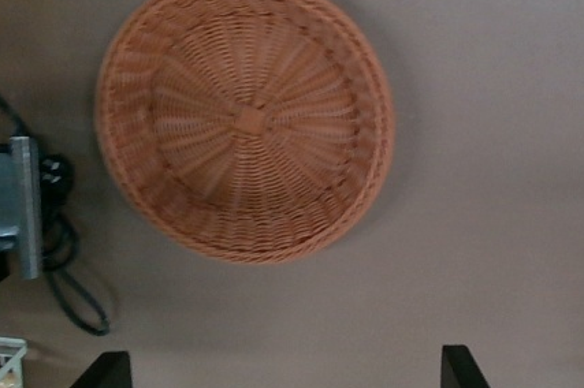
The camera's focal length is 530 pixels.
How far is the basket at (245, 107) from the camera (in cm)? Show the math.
Real size: about 29.2 cm
Edge pixels: (138, 9), (354, 224)
Size in the image = sqrt((354 - 138)^2 + (224 - 9)^2) = 305 px
Distance = focal length * real size / size in the image = 530 * 29.2 / 305 = 50.7 cm
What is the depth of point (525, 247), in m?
0.612
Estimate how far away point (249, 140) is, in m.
0.567
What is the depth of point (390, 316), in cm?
64.4
